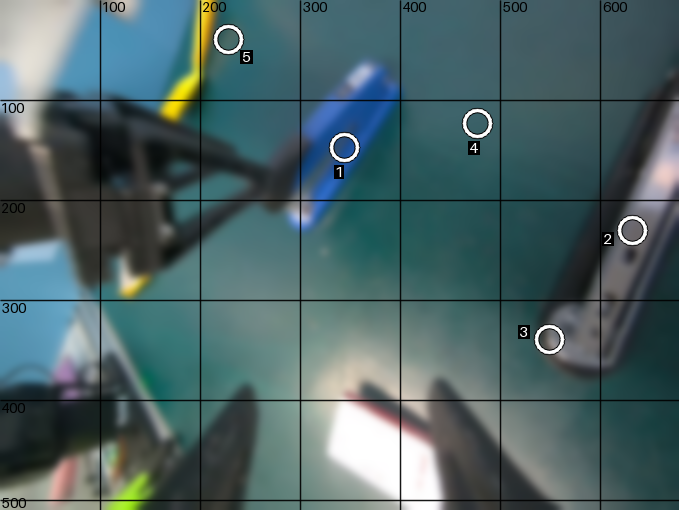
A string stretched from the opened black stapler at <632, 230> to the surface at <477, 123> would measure 11 cm.
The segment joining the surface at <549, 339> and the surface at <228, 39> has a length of 53 cm.
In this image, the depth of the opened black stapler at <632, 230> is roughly 14 cm.
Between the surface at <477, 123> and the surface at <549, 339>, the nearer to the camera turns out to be the surface at <549, 339>.
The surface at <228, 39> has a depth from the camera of 43 cm.
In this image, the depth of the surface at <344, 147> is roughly 25 cm.
